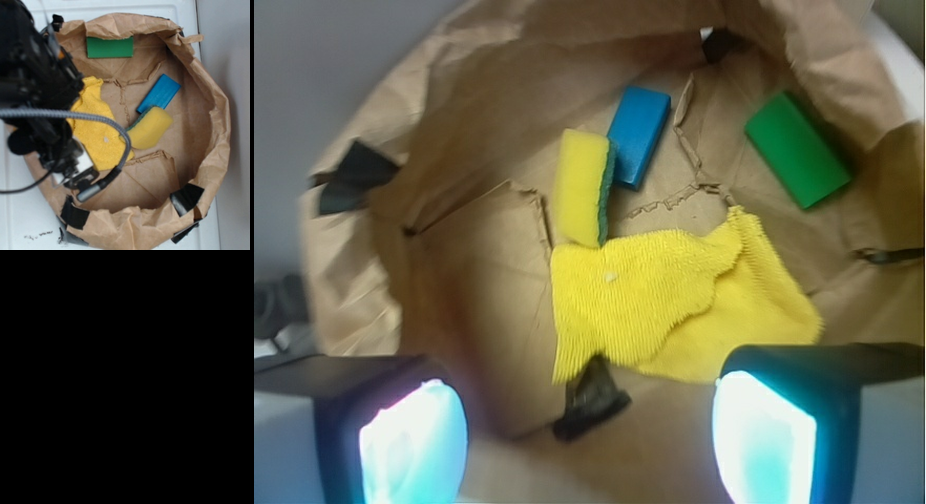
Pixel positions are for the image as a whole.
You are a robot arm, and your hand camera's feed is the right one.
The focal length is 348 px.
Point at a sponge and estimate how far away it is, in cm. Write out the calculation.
Pixel: (585, 188)
Endpoints: (576, 244), (587, 133)
Size in pixels = sqrt((587 - 576)**2 + (244 - 133)**2) = 112 px
Physical size ~ 6.3 cm
Depth = focal length * physical size / size in pixels = 348 * 6.3 / 112 = 19.6 cm
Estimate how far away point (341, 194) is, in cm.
14.4
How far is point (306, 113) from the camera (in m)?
0.179
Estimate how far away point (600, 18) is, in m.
0.173
